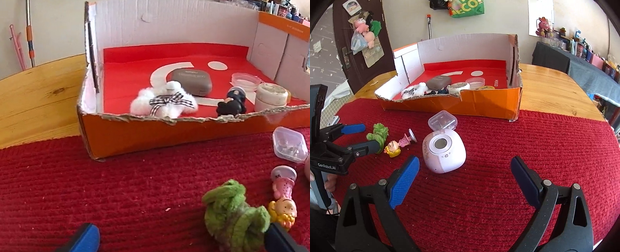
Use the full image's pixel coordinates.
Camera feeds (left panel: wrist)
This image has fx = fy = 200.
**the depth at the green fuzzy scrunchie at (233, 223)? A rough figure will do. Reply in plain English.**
It's 9 cm away.

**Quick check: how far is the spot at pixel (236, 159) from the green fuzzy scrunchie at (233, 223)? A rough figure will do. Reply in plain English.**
approx 7 cm

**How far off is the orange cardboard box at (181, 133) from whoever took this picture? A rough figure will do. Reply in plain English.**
It's 15 cm away.

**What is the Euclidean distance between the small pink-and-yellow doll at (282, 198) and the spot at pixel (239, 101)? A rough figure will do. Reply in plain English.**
About 10 cm apart.

